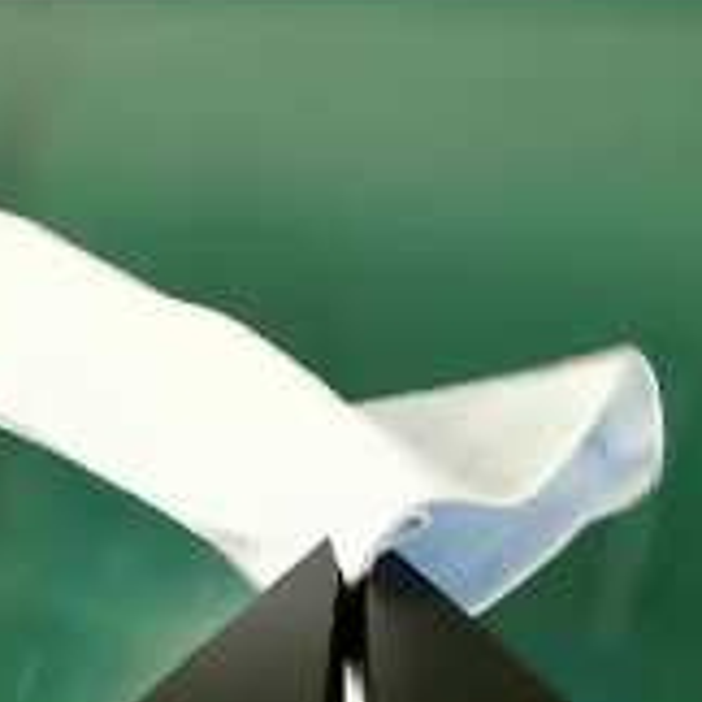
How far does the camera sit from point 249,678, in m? approximately 0.111m
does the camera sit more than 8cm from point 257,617 yes
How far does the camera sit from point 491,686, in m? approximately 0.110m
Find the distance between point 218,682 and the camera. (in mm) approximately 110mm
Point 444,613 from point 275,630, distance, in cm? approximately 2.3cm
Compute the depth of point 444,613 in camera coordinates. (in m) approximately 0.132m
